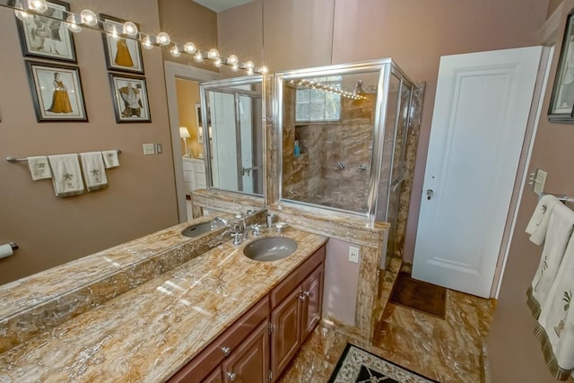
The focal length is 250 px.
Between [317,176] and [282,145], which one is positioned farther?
[317,176]

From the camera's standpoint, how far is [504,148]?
2137mm

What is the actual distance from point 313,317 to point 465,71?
2393 mm

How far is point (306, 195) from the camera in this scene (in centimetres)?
247

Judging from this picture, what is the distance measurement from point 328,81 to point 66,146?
1.93 metres

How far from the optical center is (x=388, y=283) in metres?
2.46

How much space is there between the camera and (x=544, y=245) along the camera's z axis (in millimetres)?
933

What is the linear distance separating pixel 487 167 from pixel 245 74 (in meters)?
2.19

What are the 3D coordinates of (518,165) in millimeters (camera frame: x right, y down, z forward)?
(1930, -216, 2113)

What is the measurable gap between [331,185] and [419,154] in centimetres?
95

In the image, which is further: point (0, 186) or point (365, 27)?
point (365, 27)

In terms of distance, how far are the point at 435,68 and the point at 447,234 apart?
1566mm

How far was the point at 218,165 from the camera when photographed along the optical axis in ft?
5.68

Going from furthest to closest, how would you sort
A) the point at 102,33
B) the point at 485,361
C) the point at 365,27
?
the point at 365,27 → the point at 485,361 → the point at 102,33

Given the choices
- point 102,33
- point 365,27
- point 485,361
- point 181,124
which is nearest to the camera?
point 102,33

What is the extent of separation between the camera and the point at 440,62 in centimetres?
224

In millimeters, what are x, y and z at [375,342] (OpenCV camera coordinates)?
(672, 1147, 1933)

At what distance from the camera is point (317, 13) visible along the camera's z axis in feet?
8.17

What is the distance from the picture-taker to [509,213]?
2.20m

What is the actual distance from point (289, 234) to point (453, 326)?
1562mm

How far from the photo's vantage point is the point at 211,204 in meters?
1.70

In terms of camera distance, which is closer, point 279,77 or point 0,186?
point 0,186

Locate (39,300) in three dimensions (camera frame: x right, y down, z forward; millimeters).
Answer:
(-942, 414, 968)
